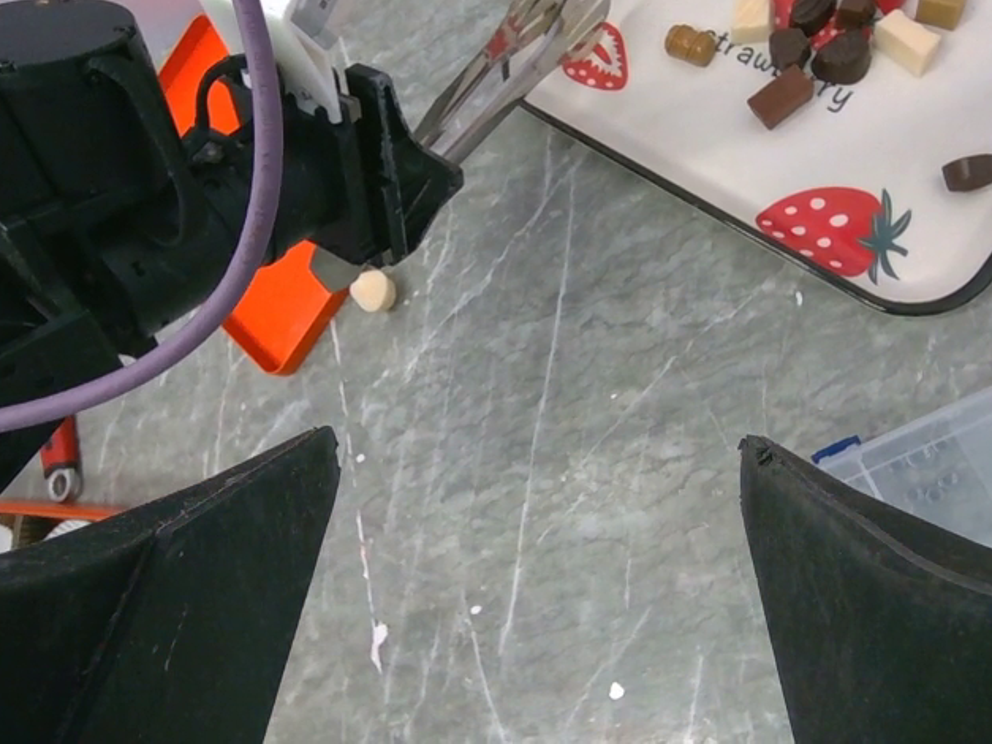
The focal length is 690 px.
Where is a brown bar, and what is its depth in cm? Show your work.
Pixel: (790, 91)
Opposite edges: (758, 116), (807, 76)
Span in pixels = sqrt((807 - 758)**2 + (116 - 76)**2) = 63 px
Real span ~ 3.6 cm
Depth = focal length * real span / span in pixels = 690 * 3.6 / 63 = 39.4 cm
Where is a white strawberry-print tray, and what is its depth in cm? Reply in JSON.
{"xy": [828, 186], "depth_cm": 41.4}
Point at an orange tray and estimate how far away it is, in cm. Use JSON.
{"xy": [287, 307], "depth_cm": 56.3}
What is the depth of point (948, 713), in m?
0.068
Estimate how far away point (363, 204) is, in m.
0.332
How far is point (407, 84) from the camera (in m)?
0.551
